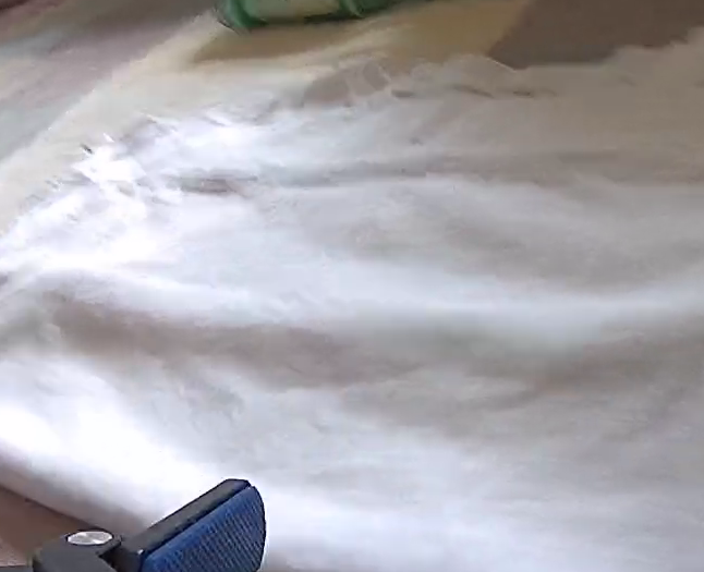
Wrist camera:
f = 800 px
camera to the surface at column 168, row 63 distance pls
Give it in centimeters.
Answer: 60.2 centimeters
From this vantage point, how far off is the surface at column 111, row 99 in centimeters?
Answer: 57.6 centimeters
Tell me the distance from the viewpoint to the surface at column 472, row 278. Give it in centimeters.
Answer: 26.5 centimeters
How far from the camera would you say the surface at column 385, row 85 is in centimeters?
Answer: 42.3 centimeters
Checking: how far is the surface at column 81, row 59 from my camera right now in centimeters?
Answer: 72.6 centimeters
